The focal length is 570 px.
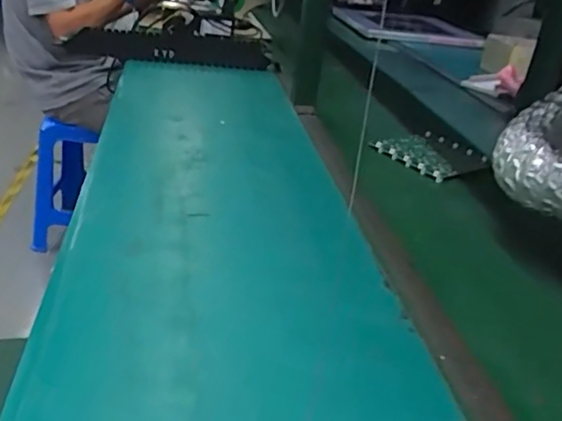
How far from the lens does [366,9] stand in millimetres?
2348

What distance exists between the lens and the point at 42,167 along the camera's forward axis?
1.871m

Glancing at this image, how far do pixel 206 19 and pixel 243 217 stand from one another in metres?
0.924

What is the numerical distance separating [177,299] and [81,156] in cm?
147.9

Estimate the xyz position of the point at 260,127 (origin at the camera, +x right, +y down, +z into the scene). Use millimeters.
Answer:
(-31, -128, 879)

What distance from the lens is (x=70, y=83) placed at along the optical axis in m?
1.606

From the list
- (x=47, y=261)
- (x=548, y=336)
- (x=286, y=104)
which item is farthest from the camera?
(x=47, y=261)

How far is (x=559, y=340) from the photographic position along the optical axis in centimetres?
50.3

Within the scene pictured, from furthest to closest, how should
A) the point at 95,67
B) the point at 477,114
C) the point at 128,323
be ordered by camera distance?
the point at 95,67
the point at 477,114
the point at 128,323

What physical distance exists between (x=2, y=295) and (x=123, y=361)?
5.353ft

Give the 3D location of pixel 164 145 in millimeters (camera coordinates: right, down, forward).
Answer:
(-160, -90, 790)

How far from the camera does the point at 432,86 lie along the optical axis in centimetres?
138.8

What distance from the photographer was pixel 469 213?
2.292 feet

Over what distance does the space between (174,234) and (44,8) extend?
117.7 cm

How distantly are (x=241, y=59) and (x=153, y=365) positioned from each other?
954mm

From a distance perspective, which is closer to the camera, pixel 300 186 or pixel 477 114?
pixel 300 186

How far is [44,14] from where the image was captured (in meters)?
1.489

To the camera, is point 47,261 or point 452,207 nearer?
point 452,207

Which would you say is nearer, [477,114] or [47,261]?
[477,114]

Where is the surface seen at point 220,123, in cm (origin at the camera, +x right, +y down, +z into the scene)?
(-9.3, -13.6, 89.0)

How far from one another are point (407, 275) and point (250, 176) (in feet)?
0.838

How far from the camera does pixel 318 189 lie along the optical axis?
685mm

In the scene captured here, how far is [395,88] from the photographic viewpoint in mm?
1220
